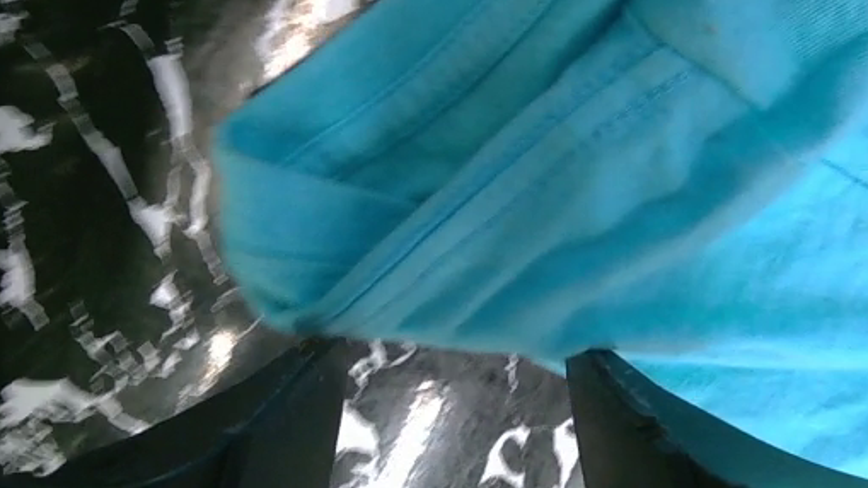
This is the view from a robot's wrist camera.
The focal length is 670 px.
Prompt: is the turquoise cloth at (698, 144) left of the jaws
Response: no

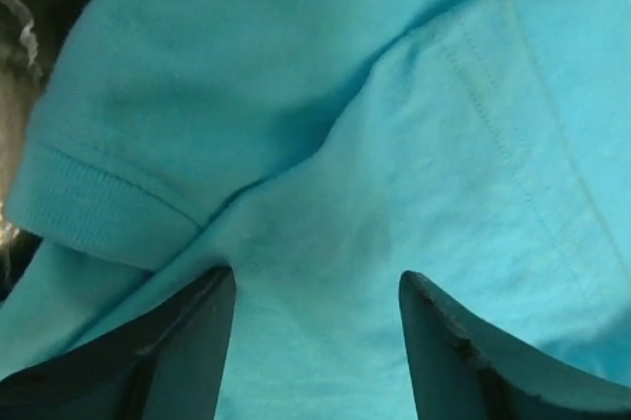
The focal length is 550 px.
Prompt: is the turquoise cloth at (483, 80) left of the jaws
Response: no

